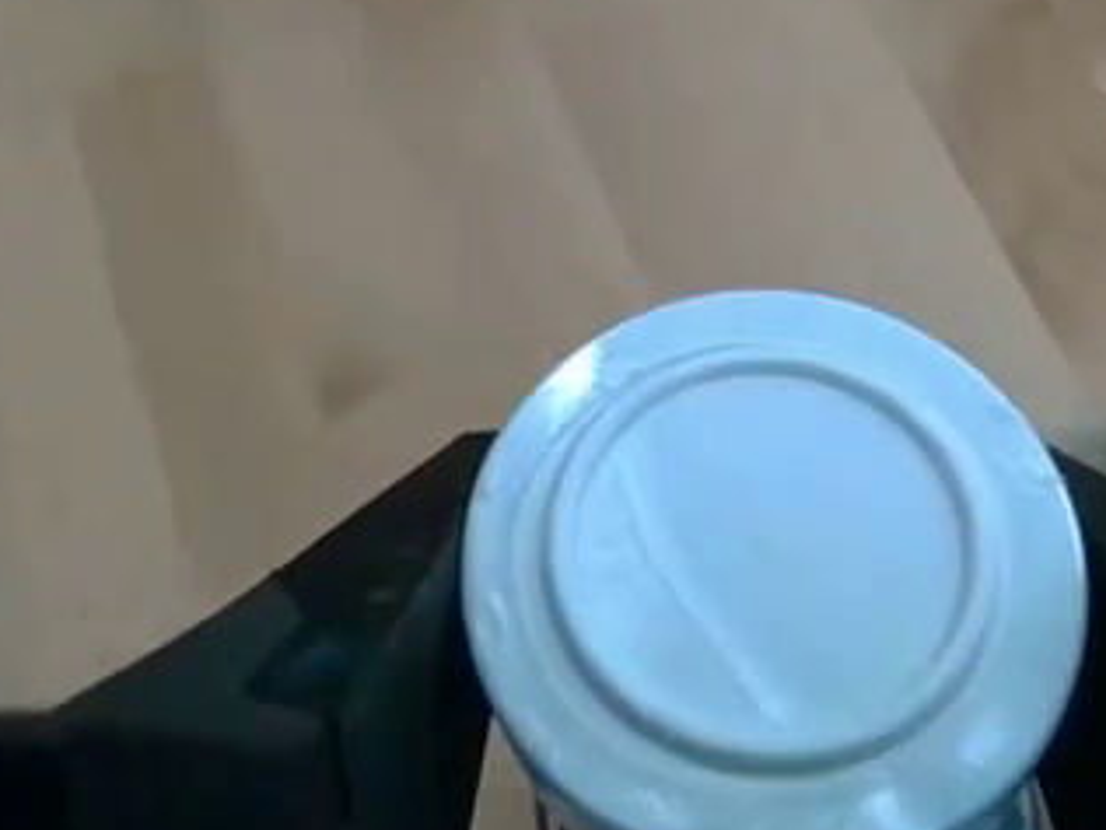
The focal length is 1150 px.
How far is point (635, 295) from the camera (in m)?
0.322
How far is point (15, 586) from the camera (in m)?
0.315
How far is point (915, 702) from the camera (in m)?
0.075
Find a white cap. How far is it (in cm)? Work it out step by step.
Position in the image: (775, 548)
Opposite edges: (522, 411), (1017, 783)
Size in pixels = √((1017 − 522)² + (783 − 411)²) = 619 px
True size ≈ 4.3 cm
Depth = focal length × true size ÷ size in pixels = 1150 × 4.3 ÷ 619 = 8.0 cm
